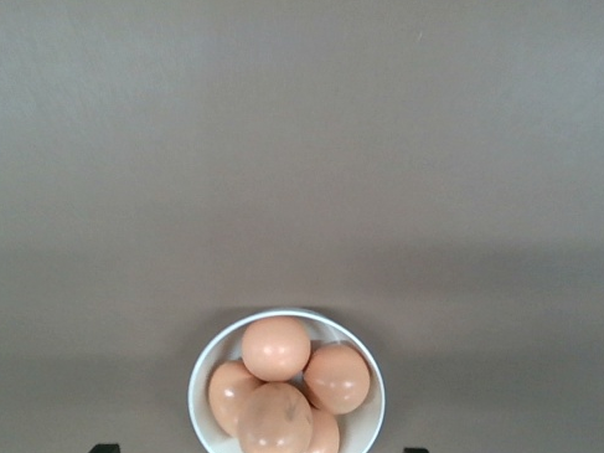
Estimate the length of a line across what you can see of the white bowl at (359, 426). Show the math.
Physical span ≈ 11.9 cm
Opposite edges: (189, 399), (383, 399)
Apparent span = 383 - 189 = 194 px
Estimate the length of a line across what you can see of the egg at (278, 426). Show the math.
Physical span ≈ 4.0 cm
Opposite edges: (238, 426), (311, 426)
Apparent span = 311 - 238 = 73 px
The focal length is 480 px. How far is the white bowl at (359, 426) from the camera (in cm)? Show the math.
Distance = focal length * physical span / apparent span = 480 * 11.9 / 194 = 29.4 cm
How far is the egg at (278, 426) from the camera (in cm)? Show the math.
Distance = focal length * physical span / apparent span = 480 * 4.0 / 73 = 26.3 cm
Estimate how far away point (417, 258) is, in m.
0.313
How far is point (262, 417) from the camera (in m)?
0.256
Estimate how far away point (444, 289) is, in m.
0.318
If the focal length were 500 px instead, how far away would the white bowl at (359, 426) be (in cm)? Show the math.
Distance = focal length * physical span / apparent span = 500 * 11.9 / 194 = 30.7 cm
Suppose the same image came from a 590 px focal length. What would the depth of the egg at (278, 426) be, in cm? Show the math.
Distance = focal length * physical span / apparent span = 590 * 4.0 / 73 = 32.3 cm
